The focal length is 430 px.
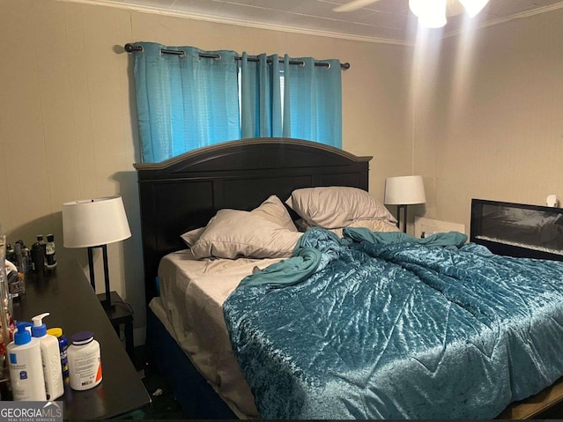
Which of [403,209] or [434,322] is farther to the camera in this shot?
[403,209]

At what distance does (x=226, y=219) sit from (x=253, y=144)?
0.69 metres

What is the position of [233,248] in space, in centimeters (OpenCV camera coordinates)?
(-29, 22, 254)

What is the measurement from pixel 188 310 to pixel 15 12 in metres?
1.97

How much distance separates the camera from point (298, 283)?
206 cm

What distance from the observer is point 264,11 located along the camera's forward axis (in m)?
2.96

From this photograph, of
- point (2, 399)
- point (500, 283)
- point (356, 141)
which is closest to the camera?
point (2, 399)

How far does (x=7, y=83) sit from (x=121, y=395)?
2245mm

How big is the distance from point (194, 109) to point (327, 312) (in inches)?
72.1

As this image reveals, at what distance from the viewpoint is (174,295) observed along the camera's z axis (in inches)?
95.7

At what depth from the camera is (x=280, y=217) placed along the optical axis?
118 inches

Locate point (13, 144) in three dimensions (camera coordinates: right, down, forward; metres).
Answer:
(-1.57, -0.39, 2.53)

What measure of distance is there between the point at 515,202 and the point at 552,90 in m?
0.85

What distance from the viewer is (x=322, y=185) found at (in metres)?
3.43

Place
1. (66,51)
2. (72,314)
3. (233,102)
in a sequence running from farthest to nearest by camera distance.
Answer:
(233,102), (66,51), (72,314)

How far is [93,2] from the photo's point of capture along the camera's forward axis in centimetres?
266

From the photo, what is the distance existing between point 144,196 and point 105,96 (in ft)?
2.25

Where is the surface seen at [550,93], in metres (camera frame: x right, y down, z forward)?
(1.93, -0.84, 3.08)

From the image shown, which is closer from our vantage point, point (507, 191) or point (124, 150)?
point (124, 150)

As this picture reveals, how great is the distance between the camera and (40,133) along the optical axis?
259 centimetres

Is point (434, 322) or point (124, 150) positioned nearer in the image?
point (434, 322)

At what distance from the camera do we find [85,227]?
226 cm

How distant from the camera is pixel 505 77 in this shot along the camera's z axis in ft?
11.0
